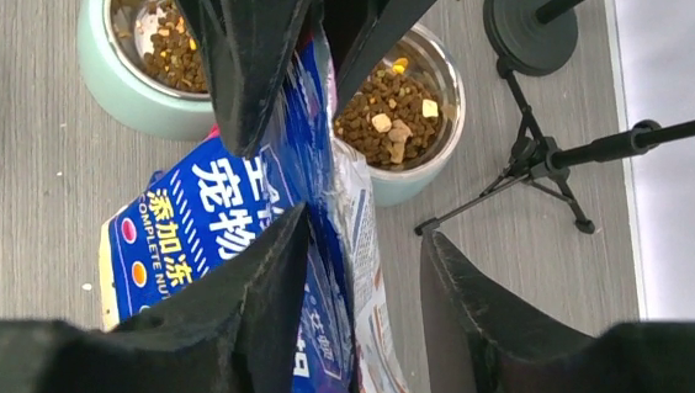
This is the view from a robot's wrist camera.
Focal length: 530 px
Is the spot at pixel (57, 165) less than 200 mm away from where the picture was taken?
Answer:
no
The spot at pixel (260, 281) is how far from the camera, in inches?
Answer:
4.0 in
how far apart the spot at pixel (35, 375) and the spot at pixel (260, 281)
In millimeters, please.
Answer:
67 mm
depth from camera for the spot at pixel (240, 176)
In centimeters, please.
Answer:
20.0 cm
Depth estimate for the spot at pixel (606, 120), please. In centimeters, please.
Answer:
55.8 cm
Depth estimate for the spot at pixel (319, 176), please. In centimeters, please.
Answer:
12.2 cm
